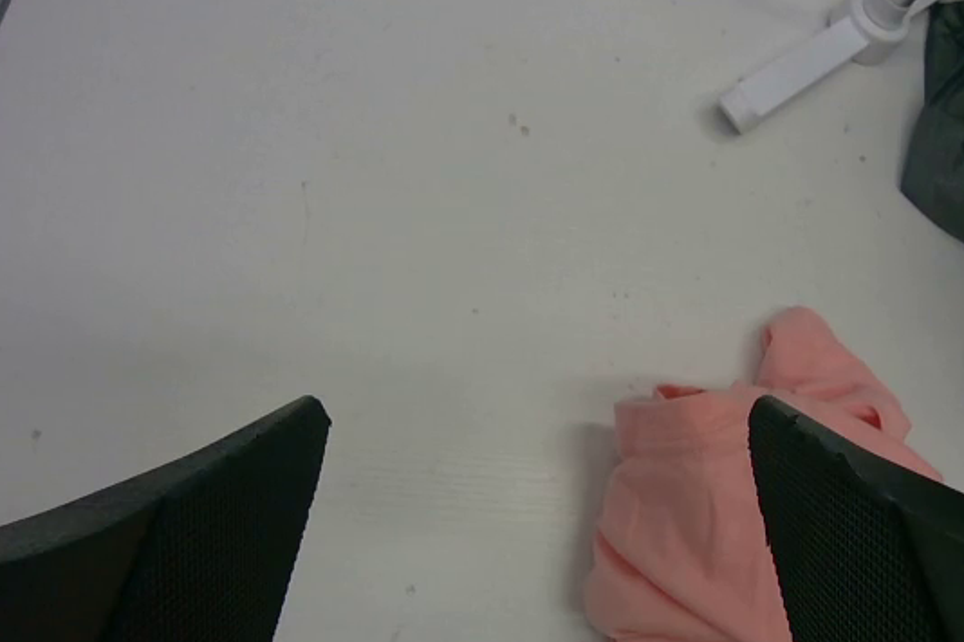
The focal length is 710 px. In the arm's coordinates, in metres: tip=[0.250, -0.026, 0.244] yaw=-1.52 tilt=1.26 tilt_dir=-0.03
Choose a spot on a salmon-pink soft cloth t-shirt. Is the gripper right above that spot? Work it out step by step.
Salmon-pink soft cloth t-shirt: at (683, 592)
Going straight down, the gripper lands at: (433, 552)
Gap right in the picture ≈ 0.105 m
Gap up in the picture ≈ -0.022 m
Picture right, in the arm's axes = (cos(yaw), sin(yaw)) = (cos(-1.52), sin(-1.52)) = (0.051, -0.999)
Picture up, in the arm's axes = (-sin(yaw), cos(yaw)) = (0.999, 0.051)
Move = gap right × picture right + gap up × picture up = 0.105 × (0.051, -0.999) + (-0.022) × (0.999, 0.051) = (-0.017, -0.106) m
Target = tip + move = (0.250, -0.026) + (-0.017, -0.106) = (0.233, -0.132) m
Length of the move = √((-0.017)² + (-0.106)²) = 0.107 m
Lined up (within 0.02 m)? 0.107 ≥ 0.02, so no
